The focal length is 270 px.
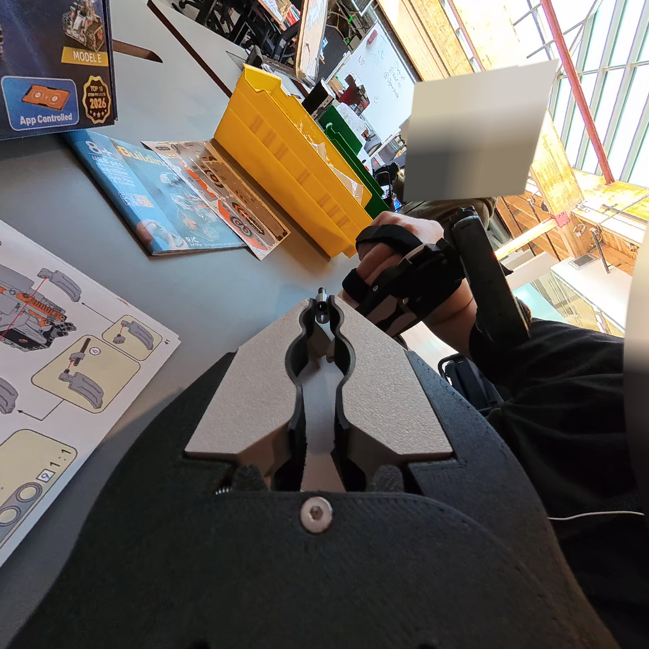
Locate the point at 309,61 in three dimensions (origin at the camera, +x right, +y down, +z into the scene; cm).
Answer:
(-5.6, -100.8, 104.3)

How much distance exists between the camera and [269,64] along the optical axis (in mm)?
1039

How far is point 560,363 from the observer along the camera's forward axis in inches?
13.54

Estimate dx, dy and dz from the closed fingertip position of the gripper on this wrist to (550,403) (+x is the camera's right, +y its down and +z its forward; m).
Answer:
(0.271, 0.109, 0.174)

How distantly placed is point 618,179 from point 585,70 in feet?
6.44

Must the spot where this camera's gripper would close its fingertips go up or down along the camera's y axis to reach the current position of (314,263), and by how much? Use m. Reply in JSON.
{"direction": "up", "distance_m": 0.085}

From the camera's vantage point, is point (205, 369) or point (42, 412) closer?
point (42, 412)

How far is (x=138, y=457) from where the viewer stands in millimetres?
64

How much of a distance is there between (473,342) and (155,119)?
509 millimetres

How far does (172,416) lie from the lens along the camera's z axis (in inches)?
2.88

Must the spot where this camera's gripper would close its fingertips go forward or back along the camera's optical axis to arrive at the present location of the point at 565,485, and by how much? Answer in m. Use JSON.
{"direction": "forward", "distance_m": 0.117}

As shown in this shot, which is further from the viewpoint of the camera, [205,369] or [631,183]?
[631,183]

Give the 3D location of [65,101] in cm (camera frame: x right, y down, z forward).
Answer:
(-17.3, -14.9, 18.2)

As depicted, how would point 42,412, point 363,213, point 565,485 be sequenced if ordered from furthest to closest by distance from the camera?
1. point 363,213
2. point 565,485
3. point 42,412

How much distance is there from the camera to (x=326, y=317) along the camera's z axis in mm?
147

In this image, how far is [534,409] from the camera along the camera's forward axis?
0.33 metres

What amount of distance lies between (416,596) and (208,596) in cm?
3.1

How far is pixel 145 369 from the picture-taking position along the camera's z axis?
0.17 m

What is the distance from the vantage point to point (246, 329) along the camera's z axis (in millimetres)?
255

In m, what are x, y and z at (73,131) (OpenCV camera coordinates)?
(-0.199, -0.153, 0.216)

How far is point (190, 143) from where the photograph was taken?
0.35m

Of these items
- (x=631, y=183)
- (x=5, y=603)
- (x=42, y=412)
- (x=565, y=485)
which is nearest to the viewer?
(x=5, y=603)

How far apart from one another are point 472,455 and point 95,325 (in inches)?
7.82

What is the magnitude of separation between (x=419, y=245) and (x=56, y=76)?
0.923 ft

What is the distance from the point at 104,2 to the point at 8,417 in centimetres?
27.0

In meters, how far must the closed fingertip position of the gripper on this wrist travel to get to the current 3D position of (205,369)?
0.11

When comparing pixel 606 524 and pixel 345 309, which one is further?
pixel 606 524
